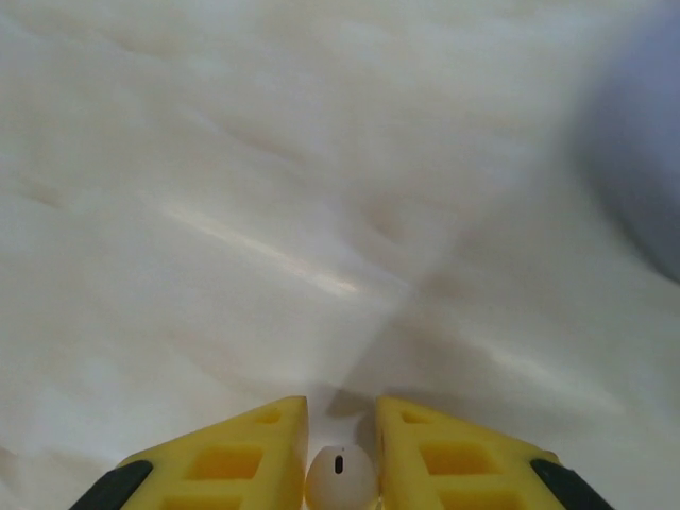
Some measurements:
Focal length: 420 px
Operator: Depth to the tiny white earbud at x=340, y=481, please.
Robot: 8.3 centimeters
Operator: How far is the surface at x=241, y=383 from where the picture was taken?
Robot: 9.9 centimeters
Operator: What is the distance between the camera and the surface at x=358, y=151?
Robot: 9.5 centimeters
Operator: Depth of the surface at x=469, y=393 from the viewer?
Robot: 9.2 centimeters
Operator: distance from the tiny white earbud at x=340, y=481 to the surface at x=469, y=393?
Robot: 3.3 centimeters
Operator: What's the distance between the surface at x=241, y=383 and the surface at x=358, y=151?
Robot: 6.1 centimeters
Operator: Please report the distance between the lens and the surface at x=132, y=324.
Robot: 10.3 centimeters
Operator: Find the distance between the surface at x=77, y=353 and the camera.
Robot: 10.5 centimeters
